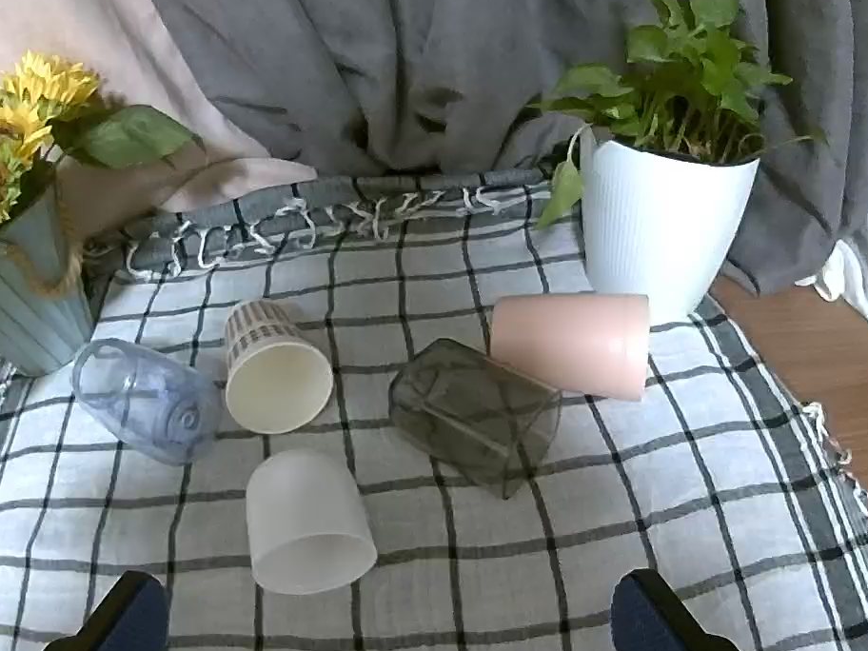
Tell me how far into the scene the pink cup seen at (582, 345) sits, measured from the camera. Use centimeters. 36.1cm
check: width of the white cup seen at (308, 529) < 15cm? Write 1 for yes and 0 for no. 1
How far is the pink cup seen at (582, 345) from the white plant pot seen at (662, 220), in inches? 4.5in
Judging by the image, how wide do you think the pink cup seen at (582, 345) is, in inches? 2.6in
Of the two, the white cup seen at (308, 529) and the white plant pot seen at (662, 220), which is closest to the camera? the white cup
